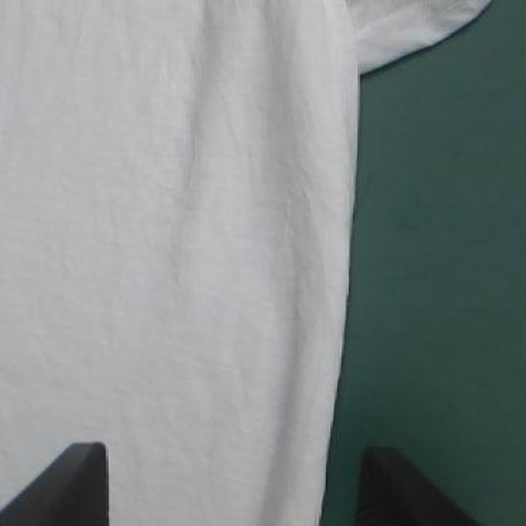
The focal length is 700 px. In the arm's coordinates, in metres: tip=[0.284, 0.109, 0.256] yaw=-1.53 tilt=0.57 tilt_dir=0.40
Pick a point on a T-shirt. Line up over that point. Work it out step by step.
T-shirt: pixel (59, 220)
Spot straight below the gripper: (317, 459)
Offset right in the picture ≈ -0.116 m
Offset up in the picture ≈ 0.104 m
Picture right, in the arm's axes = (cos(yaw), sin(yaw)) = (cos(-1.53), sin(-1.53)) = (0.041, -0.999)
Picture up, in the arm's axes = (-sin(yaw), cos(yaw)) = (0.999, 0.041)
Move = offset right × picture right + offset up × picture up = -0.116 × (0.041, -0.999) + 0.104 × (0.999, 0.041) = (0.099, 0.120) m
Goal = tip + move = (0.284, 0.109) + (0.099, 0.120) = (0.383, 0.229) m
Distance to move = √(0.099² + 0.120²) = 0.156 m
Lined up before the move (within 0.02 m)? 0.156 ≥ 0.02, so no
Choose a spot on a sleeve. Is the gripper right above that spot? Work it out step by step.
Sleeve: pixel (392, 29)
Spot straight below the gripper: (317, 459)
Offset right in the picture ≈ 0.034 m
Offset up in the picture ≈ 0.186 m
Picture right, in the arm's axes = (cos(yaw), sin(yaw)) = (cos(-1.53), sin(-1.53)) = (0.041, -0.999)
Picture up, in the arm's axes = (-sin(yaw), cos(yaw)) = (0.999, 0.041)
Move = offset right × picture right + offset up × picture up = 0.034 × (0.041, -0.999) + 0.186 × (0.999, 0.041) = (0.187, -0.026) m
Goal = tip + move = (0.284, 0.109) + (0.187, -0.026) = (0.471, 0.083) m
Distance to move = √(0.187² + (-0.026)²) = 0.189 m
Lined up (within 0.02 m)? 0.189 ≥ 0.02, so no
